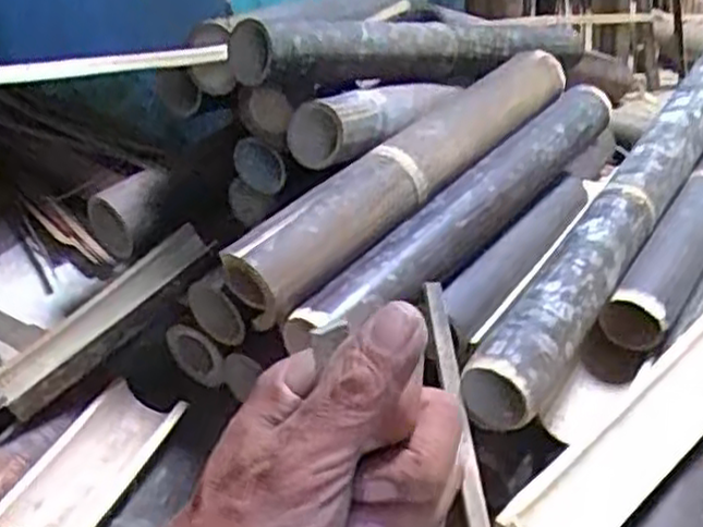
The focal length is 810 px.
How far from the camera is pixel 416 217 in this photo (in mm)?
704

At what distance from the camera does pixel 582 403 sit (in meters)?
0.739

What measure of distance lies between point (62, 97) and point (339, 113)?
0.493 m

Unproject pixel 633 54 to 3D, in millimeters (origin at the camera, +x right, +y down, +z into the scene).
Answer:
(507, -375, 1464)

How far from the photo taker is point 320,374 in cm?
27.2

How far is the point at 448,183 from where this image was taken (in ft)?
2.444

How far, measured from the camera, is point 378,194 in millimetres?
692

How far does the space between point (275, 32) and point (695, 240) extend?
0.483 metres

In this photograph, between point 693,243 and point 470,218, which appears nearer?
point 470,218

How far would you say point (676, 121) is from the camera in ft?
2.986

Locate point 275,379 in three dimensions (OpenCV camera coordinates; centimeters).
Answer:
(-2.7, 4.2, 29.0)

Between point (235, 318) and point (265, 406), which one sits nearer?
point (265, 406)

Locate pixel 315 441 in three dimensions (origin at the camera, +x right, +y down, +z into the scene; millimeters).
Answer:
(-12, 57, 261)

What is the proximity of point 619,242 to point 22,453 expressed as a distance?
56.5 centimetres

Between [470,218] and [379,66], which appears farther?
[379,66]

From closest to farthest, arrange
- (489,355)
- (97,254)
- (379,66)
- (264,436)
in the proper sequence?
(264,436)
(489,355)
(379,66)
(97,254)

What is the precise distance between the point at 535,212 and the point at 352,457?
0.577 meters

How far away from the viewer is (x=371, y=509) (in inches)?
11.33

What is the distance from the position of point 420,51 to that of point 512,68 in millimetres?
108

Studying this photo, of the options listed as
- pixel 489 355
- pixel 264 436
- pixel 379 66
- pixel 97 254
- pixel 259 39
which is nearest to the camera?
pixel 264 436

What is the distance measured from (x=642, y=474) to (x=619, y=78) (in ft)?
2.814

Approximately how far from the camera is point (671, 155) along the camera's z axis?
87.3 cm

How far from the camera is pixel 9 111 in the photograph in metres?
1.063
